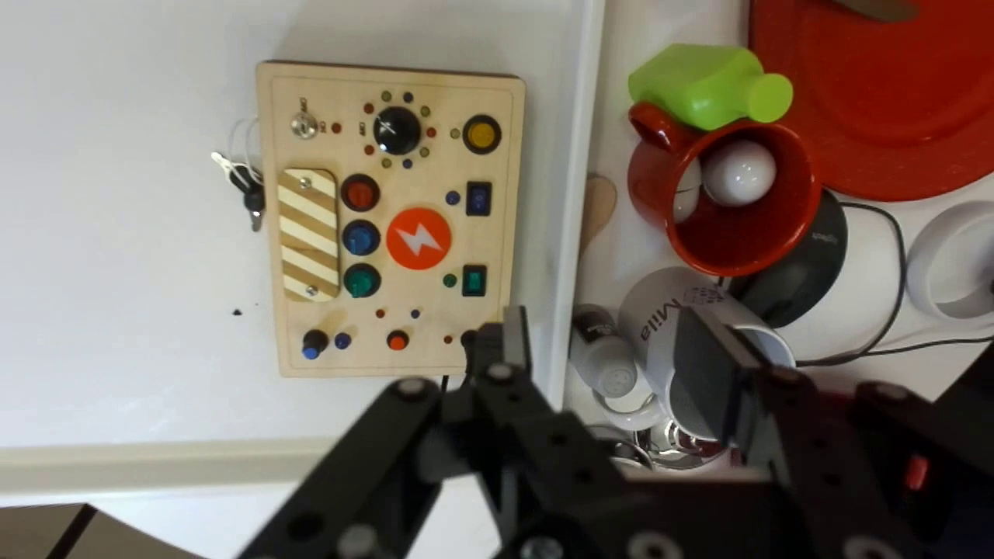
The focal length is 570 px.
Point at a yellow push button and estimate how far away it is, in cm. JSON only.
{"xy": [481, 135], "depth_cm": 33.4}
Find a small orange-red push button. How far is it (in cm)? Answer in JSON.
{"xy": [397, 340], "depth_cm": 37.1}
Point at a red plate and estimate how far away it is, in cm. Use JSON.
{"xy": [877, 100], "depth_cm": 38.5}
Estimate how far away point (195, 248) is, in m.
0.363
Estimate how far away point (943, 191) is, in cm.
41.2
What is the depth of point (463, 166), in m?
0.341
